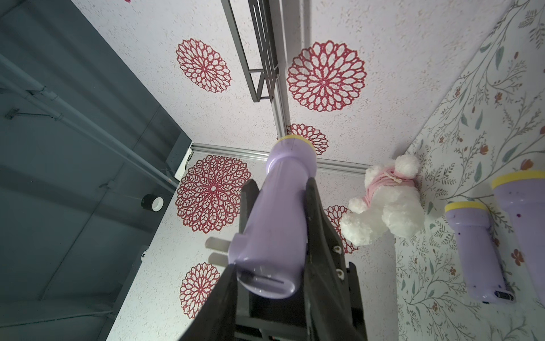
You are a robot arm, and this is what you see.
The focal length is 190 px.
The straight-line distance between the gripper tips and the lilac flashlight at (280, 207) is 3.3 cm.
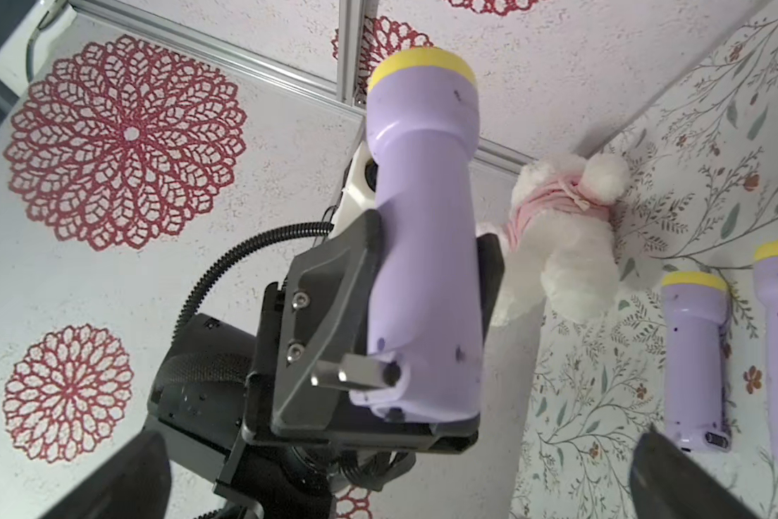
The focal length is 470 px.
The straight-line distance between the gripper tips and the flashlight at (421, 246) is 6.3 cm.
